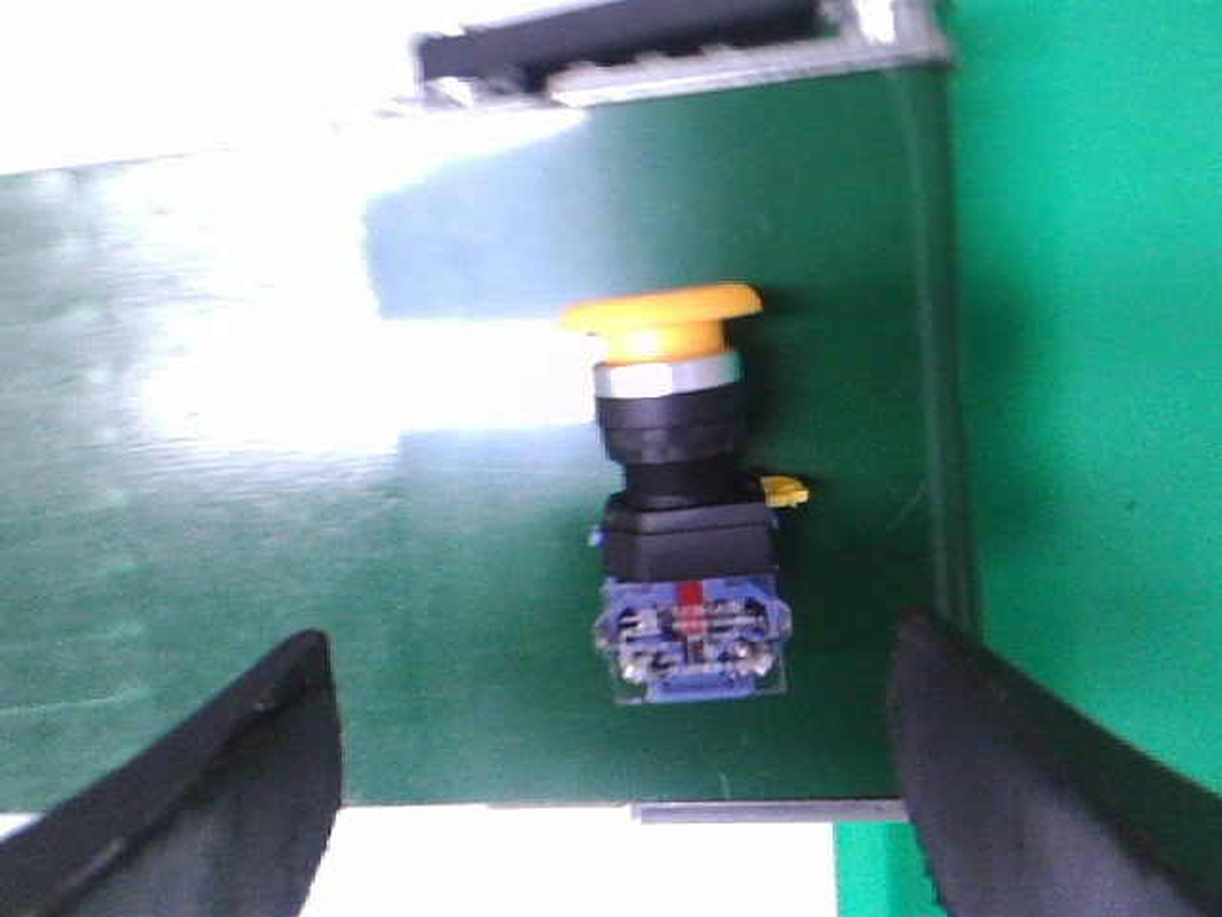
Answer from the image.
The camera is 26.3 centimeters above the table.
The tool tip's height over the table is 15.0 centimeters.
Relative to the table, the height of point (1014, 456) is 0.0 centimeters.
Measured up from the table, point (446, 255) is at 6.7 centimeters.
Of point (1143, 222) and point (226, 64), point (226, 64) is higher.
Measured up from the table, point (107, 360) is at 6.6 centimeters.
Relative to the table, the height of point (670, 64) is 6.8 centimeters.
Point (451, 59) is 5.3 centimeters above the table.
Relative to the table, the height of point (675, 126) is 7.0 centimeters.
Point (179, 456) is 6.5 centimeters above the table.
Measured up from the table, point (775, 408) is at 6.8 centimeters.
